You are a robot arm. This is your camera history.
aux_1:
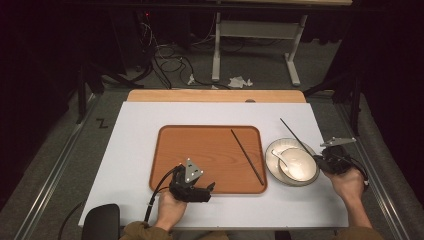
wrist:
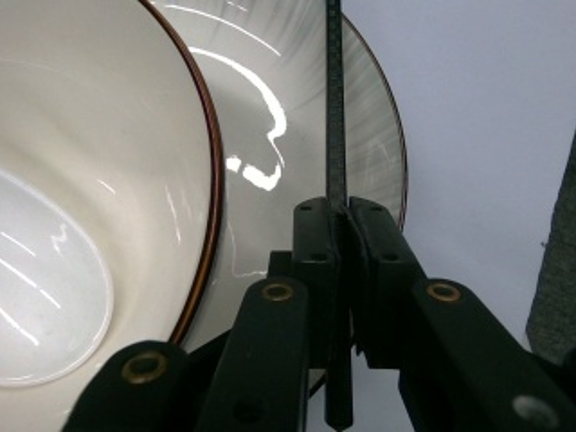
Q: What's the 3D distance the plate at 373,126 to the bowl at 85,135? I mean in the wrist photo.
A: Approx. 0.089 metres
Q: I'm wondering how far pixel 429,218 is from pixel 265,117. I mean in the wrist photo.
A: Approx. 0.074 metres
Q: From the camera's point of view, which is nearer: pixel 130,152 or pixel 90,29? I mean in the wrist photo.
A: Pixel 90,29
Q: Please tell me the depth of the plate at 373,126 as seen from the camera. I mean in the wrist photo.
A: Approx. 0.130 metres
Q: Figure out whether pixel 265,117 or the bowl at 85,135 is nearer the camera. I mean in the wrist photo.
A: The bowl at 85,135
